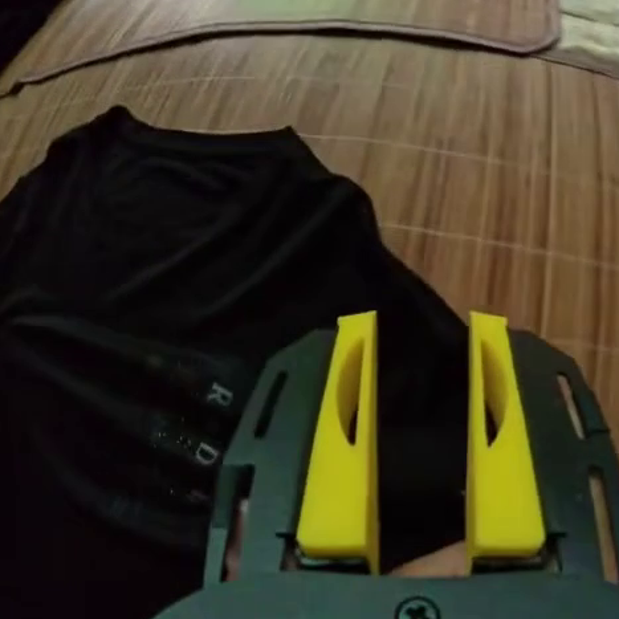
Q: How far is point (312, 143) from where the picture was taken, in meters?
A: Close to 0.259 meters.
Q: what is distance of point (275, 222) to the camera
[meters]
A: The depth is 0.251 meters.
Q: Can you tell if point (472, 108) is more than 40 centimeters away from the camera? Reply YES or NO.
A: NO.
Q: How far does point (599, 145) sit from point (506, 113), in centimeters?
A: Looks like 7.4 centimeters.
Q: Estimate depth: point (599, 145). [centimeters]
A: Point (599, 145) sits about 19.4 centimeters away.
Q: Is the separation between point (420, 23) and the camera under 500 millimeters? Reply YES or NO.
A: YES.
